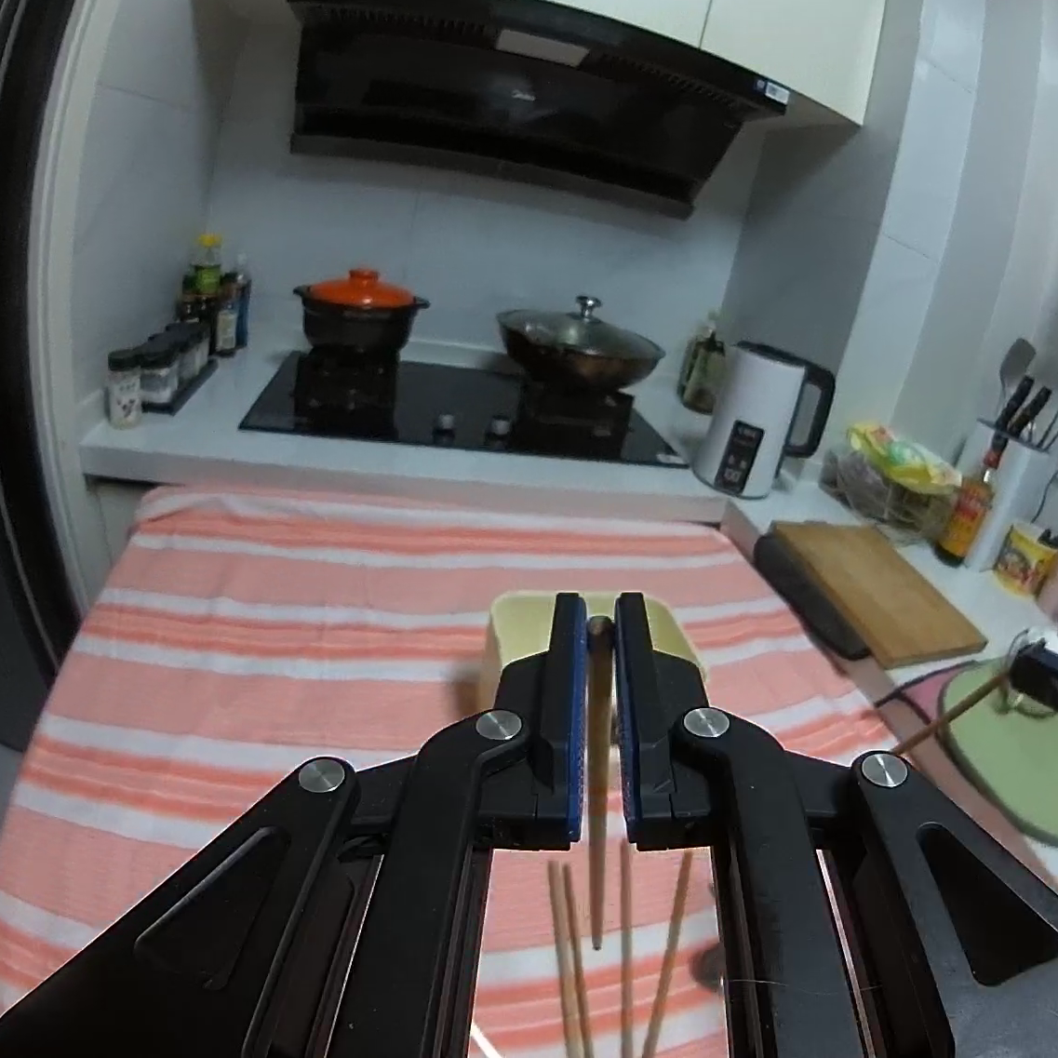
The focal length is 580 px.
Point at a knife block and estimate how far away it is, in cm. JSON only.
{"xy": [1025, 472], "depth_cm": 79.9}
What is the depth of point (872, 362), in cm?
102.0
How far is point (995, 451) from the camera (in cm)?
81.5
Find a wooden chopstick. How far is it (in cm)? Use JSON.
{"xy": [679, 900], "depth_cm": 34.7}
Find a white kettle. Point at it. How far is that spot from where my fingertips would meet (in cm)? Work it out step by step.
Where the fingertips would meet: pixel (593, 613), depth ~ 13.1 cm
White kettle: pixel (746, 442), depth ~ 90.6 cm
Ahead = object depth - fingertip depth = 90.6 - 13.1 = 77.5 cm
Right of the fingertips ~ 24.6 cm
Down from the fingertips ~ -6.9 cm
Distance = sqrt(ahead**2 + right**2 + down**2) = sqrt(77.5**2 + 24.6**2 + (-6.9)**2) = 81.6 cm
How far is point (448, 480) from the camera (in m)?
0.774
